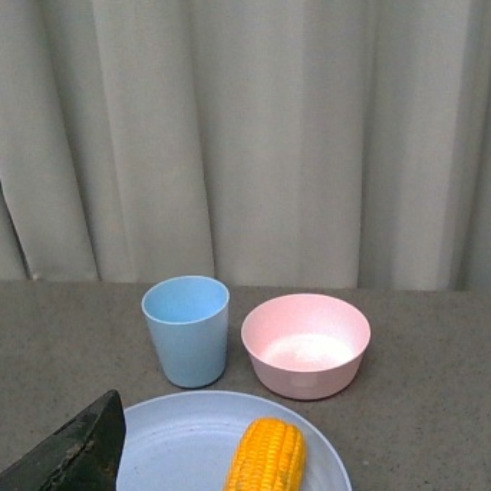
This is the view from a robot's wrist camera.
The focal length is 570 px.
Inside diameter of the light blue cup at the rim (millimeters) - 70 mm
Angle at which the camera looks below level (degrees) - 27°
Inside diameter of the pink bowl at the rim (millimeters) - 112 mm
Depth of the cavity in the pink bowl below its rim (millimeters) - 42 mm
